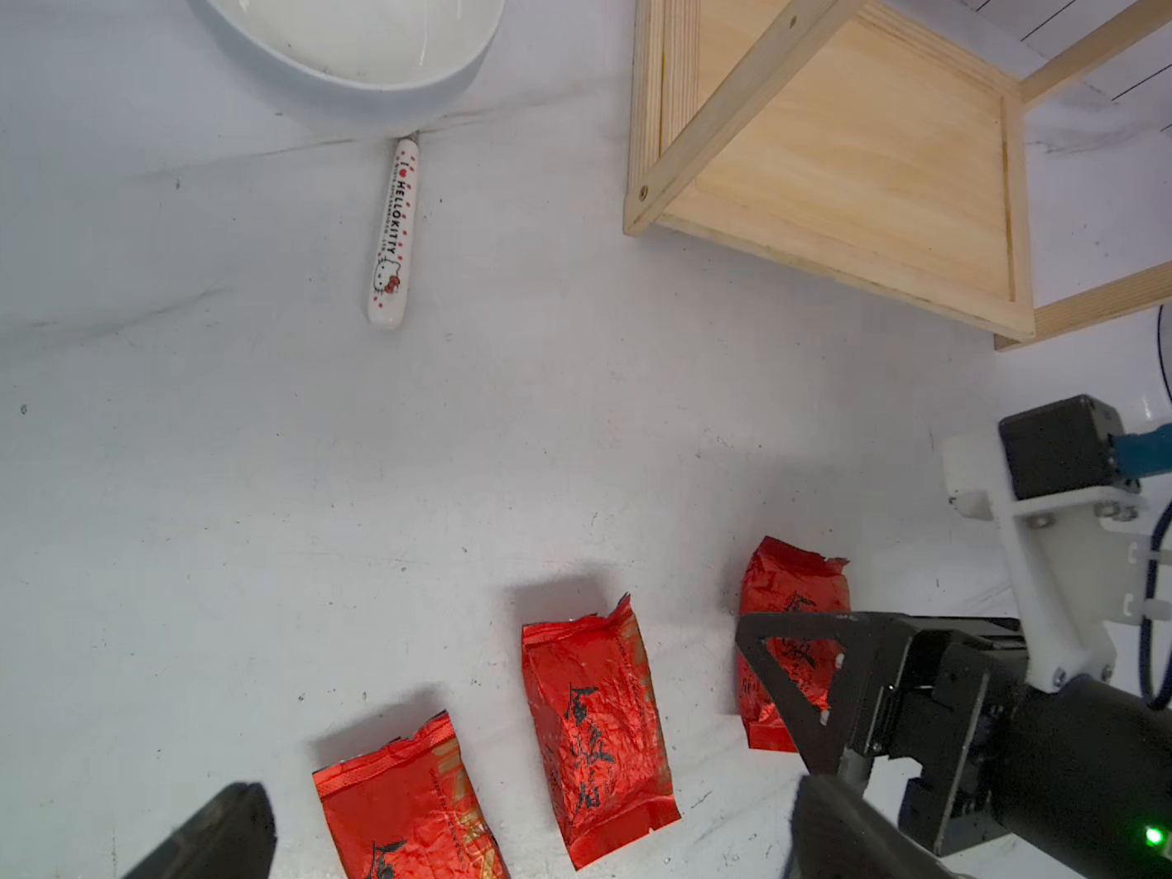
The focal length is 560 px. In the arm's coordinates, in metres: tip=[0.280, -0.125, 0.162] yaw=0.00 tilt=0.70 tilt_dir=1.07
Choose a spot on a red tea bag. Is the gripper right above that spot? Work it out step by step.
Red tea bag: at (415, 841)
Spot straight below the gripper: (384, 661)
Offset right in the image: about 0.010 m
Offset up in the image: about -0.060 m
Image right, in the arm's axes = (cos(yaw), sin(yaw)) = (cos(0.00), sin(0.00)) = (1.000, 0.000)
Image up, in the arm's axes = (-sin(yaw), cos(yaw)) = (0.000, 1.000)
Move = offset right * image right + offset up * image up = 0.010 * (1.000, 0.000) + (-0.060) * (0.000, 1.000) = (0.010, -0.060) m
New position = tip + move = (0.280, -0.125) + (0.010, -0.060) = (0.290, -0.185) m
Length of the move = sqrt(0.010^2 + (-0.060)^2) = 0.061 m
Lined up (within 0.02 m)? 0.061 >= 0.02, so no
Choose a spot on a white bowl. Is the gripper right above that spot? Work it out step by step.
White bowl: at (370, 58)
Spot straight below the gripper: (384, 661)
Offset right in the image: about -0.014 m
Offset up in the image: about 0.251 m
Image right, in the arm's axes = (cos(yaw), sin(yaw)) = (cos(0.00), sin(0.00)) = (1.000, 0.000)
Image up, in the arm's axes = (-sin(yaw), cos(yaw)) = (0.000, 1.000)
Move = offset right * image right + offset up * image up = -0.014 * (1.000, 0.000) + 0.251 * (0.000, 1.000) = (-0.014, 0.251) m
New position = tip + move = (0.280, -0.125) + (-0.014, 0.251) = (0.266, 0.126) m
Length of the move = sqrt((-0.014)^2 + 0.251^2) = 0.251 m
Lined up (within 0.02 m)? 0.251 >= 0.02, so no
